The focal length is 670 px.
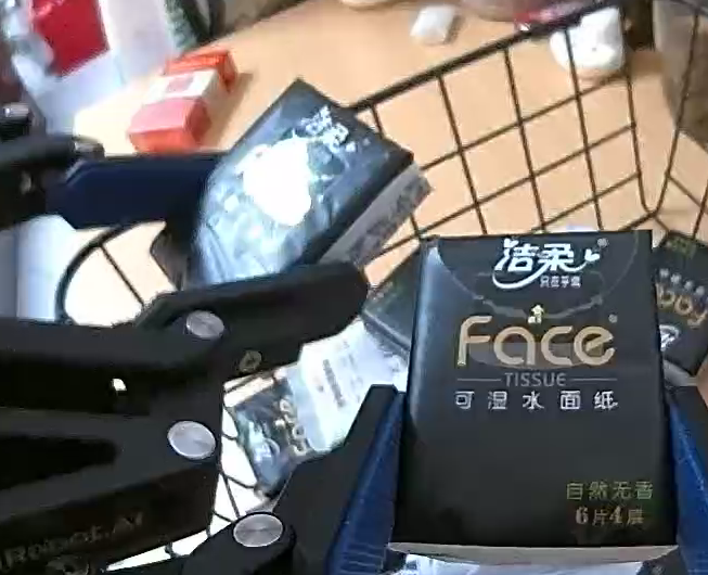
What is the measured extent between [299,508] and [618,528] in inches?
1.87

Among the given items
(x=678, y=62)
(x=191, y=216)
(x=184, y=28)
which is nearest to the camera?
(x=191, y=216)

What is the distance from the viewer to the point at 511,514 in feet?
0.324

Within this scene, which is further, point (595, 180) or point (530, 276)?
point (595, 180)

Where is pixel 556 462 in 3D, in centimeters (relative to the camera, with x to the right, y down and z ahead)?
(3.1, 2.8, 10.0)

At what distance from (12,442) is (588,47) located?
37.5 cm

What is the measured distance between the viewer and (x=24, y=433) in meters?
0.083

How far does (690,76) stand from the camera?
29.6 cm

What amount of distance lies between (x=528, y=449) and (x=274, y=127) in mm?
98

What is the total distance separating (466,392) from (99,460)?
60 mm

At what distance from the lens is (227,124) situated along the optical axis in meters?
0.448

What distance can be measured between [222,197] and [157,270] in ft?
0.783

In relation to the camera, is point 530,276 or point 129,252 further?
point 129,252

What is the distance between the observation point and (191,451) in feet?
0.301

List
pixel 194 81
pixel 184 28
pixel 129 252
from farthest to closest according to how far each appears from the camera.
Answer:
pixel 184 28
pixel 194 81
pixel 129 252

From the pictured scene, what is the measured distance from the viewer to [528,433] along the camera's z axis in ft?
0.339

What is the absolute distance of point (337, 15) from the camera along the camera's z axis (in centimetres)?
49.9

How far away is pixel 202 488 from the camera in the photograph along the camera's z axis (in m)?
0.090

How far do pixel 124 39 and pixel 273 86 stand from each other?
0.185 metres

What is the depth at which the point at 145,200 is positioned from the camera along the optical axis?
0.525 ft

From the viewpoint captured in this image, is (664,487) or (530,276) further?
(530,276)

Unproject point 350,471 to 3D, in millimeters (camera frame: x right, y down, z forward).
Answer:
(-1, 26, 95)

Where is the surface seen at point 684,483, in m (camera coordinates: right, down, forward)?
(0.048, 0.031, 0.089)
